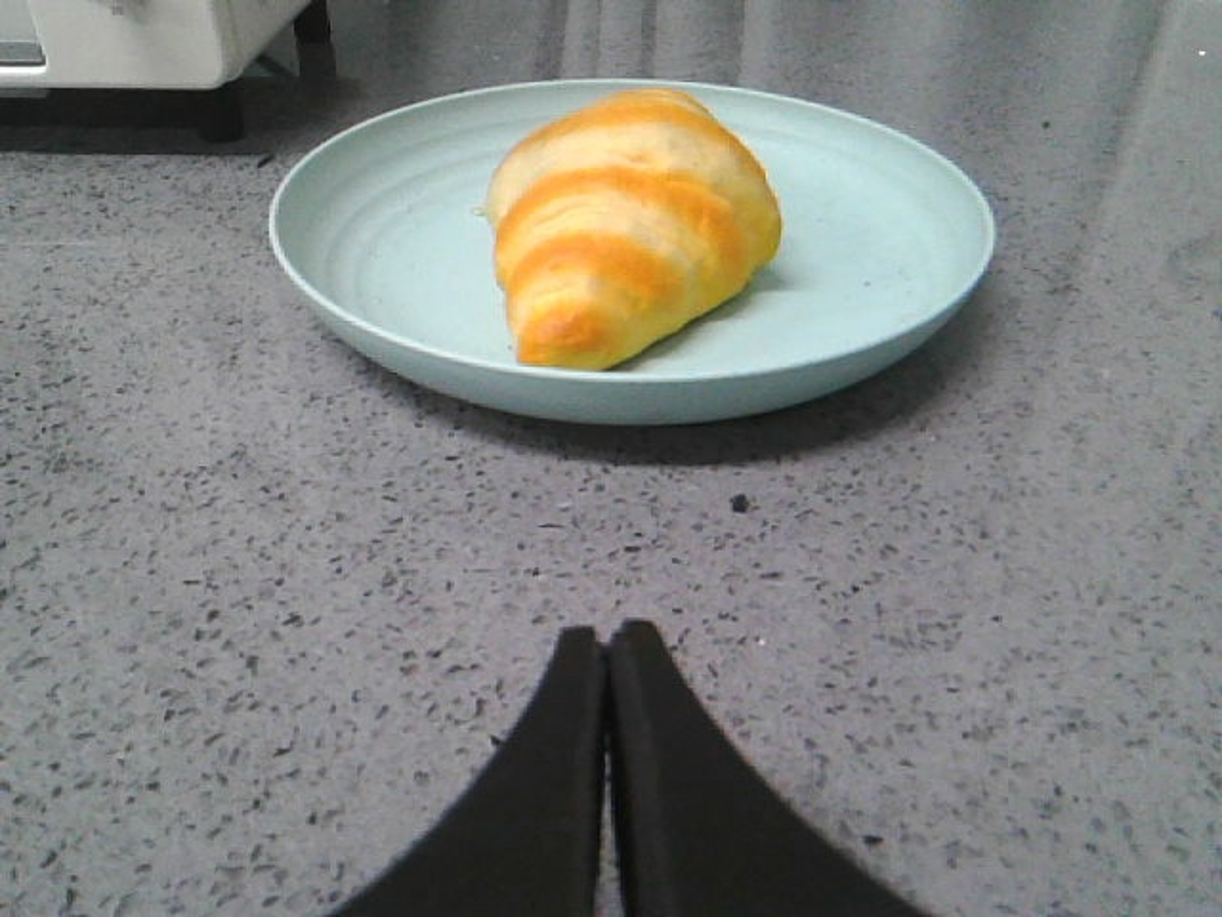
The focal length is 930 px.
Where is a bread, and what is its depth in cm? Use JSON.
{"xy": [621, 218], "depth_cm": 23.3}
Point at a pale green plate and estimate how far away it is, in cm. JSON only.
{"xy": [879, 232], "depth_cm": 29.7}
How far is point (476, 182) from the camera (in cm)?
32.9
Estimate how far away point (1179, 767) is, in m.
0.154
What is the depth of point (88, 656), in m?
0.169
